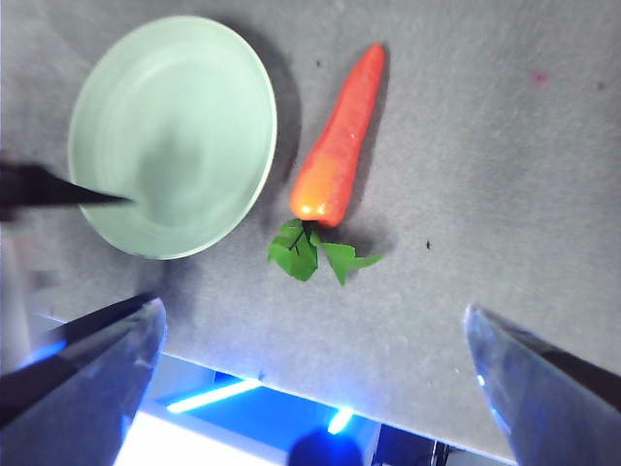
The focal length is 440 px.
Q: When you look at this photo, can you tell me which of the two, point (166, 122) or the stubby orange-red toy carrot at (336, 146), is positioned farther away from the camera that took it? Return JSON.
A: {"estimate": "point (166, 122)"}
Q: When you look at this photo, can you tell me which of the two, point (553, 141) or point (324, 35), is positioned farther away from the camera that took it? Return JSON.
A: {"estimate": "point (324, 35)"}
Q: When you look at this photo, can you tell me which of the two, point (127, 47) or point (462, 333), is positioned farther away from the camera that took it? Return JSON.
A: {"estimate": "point (127, 47)"}
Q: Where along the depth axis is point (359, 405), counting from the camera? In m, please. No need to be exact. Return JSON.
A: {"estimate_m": 0.32}
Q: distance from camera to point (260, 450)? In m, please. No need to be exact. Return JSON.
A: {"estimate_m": 0.35}
